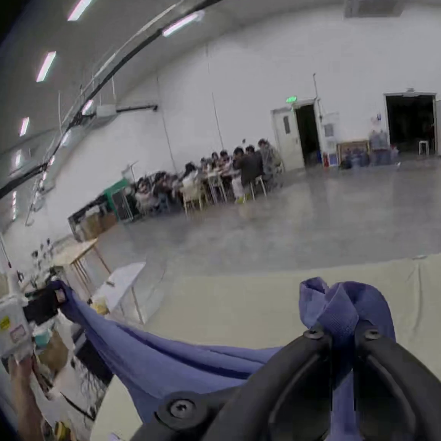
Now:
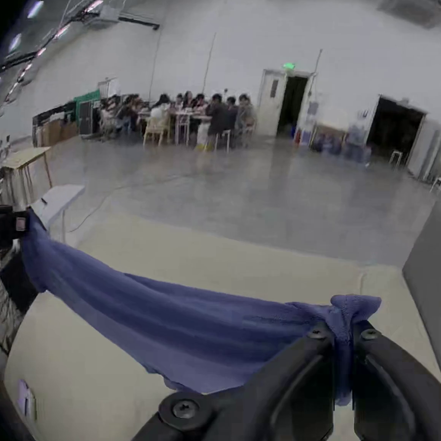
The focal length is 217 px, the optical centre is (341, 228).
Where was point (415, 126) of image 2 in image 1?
[430, 111]
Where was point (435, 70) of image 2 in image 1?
[424, 50]
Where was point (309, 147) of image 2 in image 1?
[339, 166]
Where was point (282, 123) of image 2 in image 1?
[306, 154]
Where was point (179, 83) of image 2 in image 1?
[198, 149]
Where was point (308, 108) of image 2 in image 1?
[325, 132]
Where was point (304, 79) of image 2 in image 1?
[310, 106]
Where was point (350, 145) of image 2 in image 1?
[376, 152]
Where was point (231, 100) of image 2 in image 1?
[250, 149]
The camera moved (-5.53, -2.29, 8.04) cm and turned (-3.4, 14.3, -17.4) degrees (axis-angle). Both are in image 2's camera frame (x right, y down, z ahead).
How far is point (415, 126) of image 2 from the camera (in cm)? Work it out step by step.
In image 1: (430, 111)
Lens distortion: too large to triangulate
Estimated depth ≈ 645.7 cm
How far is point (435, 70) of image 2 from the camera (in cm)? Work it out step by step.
In image 1: (424, 50)
Lens distortion: too large to triangulate
Estimated depth ≈ 516.3 cm
